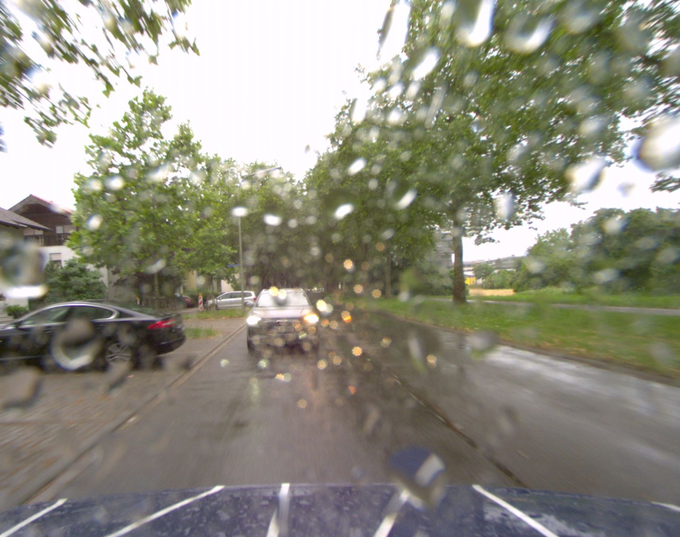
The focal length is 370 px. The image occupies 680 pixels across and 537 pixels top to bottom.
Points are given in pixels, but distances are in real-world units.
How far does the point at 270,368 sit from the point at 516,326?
8524 mm

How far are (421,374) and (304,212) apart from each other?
37271 mm

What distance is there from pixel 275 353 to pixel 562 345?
6.78 meters

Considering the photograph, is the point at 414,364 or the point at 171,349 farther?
the point at 414,364

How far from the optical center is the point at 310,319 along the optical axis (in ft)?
30.7

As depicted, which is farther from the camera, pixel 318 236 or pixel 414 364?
pixel 318 236

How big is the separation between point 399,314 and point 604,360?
13.3 metres

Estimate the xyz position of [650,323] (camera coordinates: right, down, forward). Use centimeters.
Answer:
(853, 162, 1181)

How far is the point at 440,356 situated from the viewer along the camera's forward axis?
362 inches

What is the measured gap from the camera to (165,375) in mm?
7005

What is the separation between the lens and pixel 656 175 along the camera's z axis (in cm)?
1317

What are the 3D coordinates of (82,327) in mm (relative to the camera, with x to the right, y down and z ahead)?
(-5362, 1206, 6938)

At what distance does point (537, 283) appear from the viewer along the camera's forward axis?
57.8 m

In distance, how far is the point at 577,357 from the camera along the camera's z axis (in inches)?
324

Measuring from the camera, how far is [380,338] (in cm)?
1249

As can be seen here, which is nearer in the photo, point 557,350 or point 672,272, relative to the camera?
point 557,350

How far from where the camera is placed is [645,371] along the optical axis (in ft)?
22.5

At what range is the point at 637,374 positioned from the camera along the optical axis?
6.91 m

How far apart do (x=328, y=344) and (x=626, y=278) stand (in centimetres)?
3155

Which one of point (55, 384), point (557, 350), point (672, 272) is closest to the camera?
point (55, 384)

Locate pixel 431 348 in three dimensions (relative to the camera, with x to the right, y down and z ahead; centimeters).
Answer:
(235, 218, 1042)

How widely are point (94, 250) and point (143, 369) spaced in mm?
5645

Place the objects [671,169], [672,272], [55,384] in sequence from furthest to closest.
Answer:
[672,272] > [671,169] > [55,384]
